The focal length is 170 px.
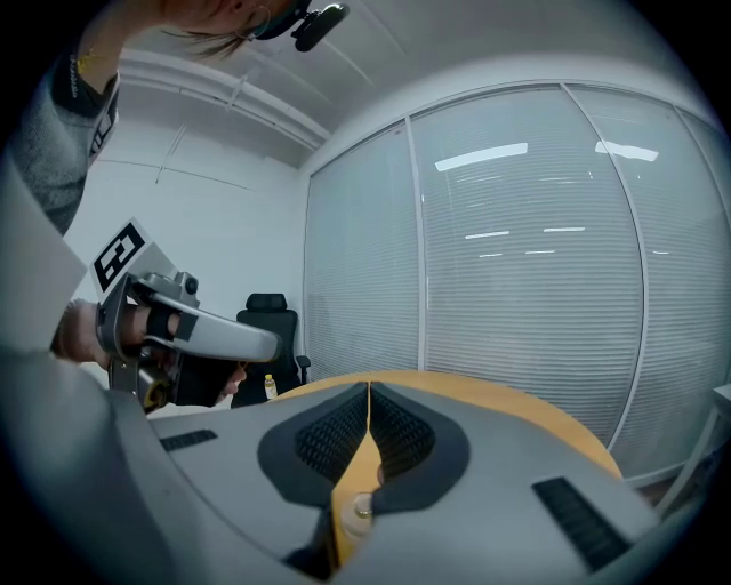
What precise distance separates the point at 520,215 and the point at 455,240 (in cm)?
32.5

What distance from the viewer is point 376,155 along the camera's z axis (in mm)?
1047

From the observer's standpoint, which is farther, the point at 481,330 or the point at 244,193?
the point at 244,193

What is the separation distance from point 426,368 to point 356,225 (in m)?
0.985

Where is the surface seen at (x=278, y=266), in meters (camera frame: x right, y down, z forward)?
(-0.841, -0.231, 1.487)

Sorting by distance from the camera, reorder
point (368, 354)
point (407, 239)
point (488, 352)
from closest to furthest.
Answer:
point (488, 352) < point (407, 239) < point (368, 354)

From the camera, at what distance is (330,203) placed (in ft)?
4.283

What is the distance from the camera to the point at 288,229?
1570 mm

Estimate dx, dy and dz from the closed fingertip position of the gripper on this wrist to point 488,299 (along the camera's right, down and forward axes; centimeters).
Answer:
(54.0, -1.6, 57.4)

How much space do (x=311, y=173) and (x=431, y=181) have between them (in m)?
1.269

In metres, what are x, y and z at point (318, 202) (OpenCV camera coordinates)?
(-0.450, -0.791, 1.404)

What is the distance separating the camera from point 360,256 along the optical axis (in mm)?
1114

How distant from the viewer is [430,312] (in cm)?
84.8

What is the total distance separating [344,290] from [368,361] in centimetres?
50.2

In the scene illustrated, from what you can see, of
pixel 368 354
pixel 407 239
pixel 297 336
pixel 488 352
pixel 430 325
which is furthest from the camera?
pixel 297 336

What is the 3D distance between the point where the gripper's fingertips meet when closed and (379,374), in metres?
0.745

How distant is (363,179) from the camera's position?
110.9cm

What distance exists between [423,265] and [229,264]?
145.3 cm

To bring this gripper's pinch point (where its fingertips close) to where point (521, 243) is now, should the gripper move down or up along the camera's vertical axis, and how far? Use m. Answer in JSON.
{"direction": "up", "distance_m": 0.258}

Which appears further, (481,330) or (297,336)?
(297,336)

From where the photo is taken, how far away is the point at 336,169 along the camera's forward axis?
1284 millimetres

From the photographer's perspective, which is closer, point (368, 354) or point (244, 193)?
point (368, 354)

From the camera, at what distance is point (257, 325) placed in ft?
4.055

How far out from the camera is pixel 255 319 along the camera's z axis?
48.75 inches

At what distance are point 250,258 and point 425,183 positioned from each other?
4.749ft

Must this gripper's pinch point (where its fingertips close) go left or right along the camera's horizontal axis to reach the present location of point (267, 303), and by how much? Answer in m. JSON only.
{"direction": "left", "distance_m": 0.841}

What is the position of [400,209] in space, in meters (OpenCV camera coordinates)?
(0.185, -0.482, 0.948)
